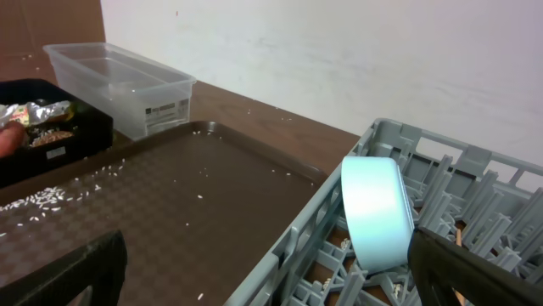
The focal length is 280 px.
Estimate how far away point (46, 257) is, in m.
0.264
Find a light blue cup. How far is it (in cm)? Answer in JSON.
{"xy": [376, 201], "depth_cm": 23.0}
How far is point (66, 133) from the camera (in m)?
0.418
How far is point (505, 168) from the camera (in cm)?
43.4
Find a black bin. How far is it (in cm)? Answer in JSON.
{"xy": [32, 161], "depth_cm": 35.1}
